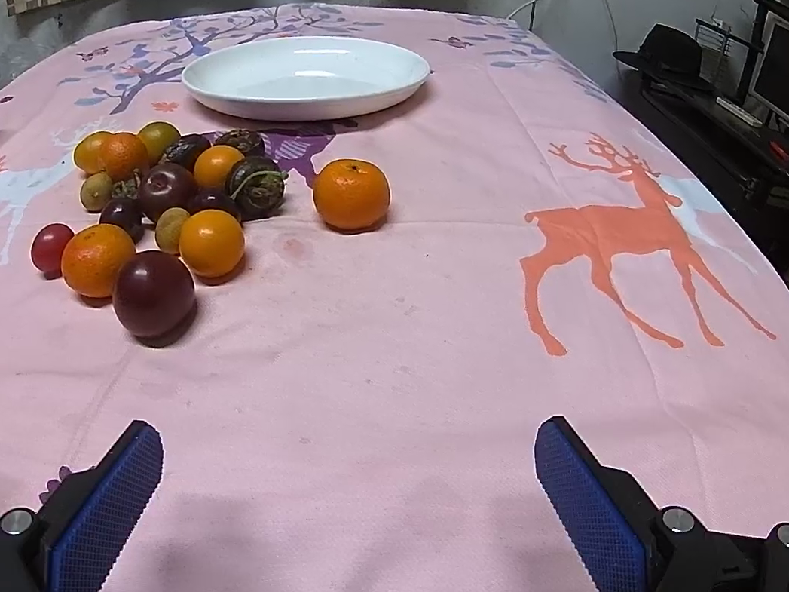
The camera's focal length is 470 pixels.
distance from camera to the orange located at (350,188) (millimeters)?
257
Find the true width of the orange located at (350,188). (in millimeters)
44
The red fruit located at (48,246) — depth (millimeters)?
233
what is distance of the white oval plate to the camera
(in millimeters)
476
